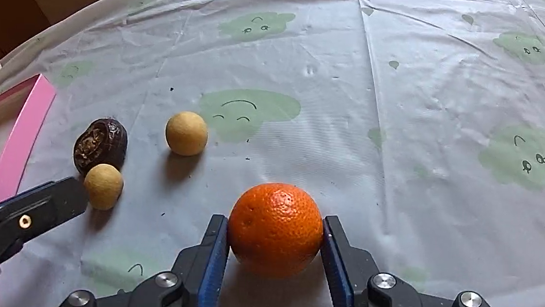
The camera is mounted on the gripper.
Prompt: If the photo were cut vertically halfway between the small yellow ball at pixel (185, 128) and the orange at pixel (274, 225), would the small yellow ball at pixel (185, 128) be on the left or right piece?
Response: Left

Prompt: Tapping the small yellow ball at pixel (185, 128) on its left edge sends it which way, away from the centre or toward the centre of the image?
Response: Toward the centre

